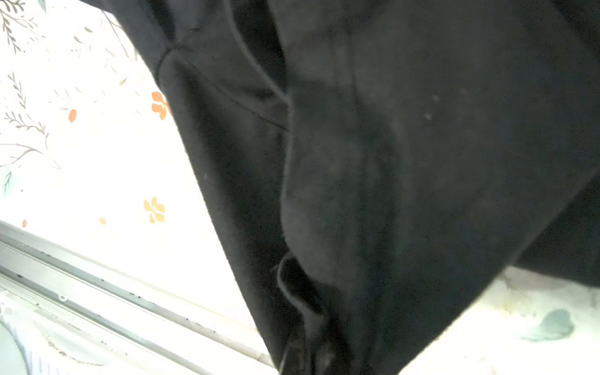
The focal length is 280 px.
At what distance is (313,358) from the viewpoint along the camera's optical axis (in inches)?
2.97

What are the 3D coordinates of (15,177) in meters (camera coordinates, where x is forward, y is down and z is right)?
(0.233, -0.008, -0.225)

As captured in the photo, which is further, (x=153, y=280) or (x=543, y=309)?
(x=153, y=280)

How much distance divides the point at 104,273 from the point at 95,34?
0.155 metres

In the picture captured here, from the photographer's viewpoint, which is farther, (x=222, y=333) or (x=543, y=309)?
(x=222, y=333)

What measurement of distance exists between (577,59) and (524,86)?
19 millimetres

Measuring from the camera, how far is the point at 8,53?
8.35 inches

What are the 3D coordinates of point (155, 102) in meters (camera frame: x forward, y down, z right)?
(0.171, -0.048, -0.087)

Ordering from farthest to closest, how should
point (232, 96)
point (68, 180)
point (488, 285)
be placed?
point (68, 180), point (232, 96), point (488, 285)

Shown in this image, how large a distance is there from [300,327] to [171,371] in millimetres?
165

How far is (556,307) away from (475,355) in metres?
0.041

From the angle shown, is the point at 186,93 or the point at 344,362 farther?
the point at 186,93

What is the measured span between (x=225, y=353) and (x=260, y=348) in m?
0.026

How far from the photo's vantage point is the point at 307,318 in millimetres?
92

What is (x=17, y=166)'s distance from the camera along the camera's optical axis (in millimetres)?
229

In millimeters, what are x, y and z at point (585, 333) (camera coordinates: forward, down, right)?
(112, 58, 122)

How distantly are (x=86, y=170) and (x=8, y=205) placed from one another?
10.1cm

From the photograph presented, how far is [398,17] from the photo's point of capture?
9.5cm

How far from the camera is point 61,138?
0.207m

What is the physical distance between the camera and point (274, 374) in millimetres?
172

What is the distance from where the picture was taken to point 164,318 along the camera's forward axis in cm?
20.1

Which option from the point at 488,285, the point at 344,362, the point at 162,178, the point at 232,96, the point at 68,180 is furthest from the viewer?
the point at 68,180

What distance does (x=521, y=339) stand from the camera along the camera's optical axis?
4.78 inches
